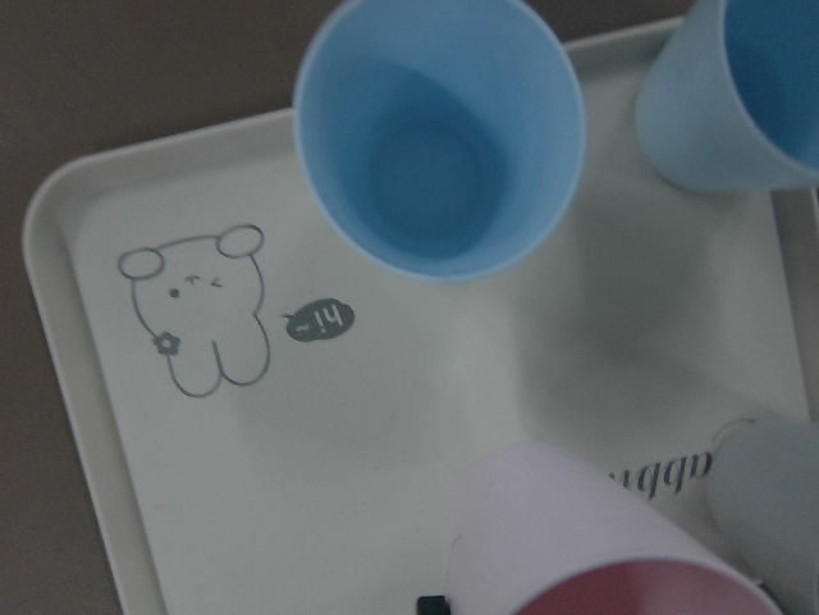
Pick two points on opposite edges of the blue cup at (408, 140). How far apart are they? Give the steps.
Physical span ~ 7.4 cm
Edge pixels: (296, 140), (584, 140)
Span in pixels = 584 - 296 = 288 px
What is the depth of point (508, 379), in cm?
24.6
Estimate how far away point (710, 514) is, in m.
0.246
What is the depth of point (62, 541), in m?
0.248
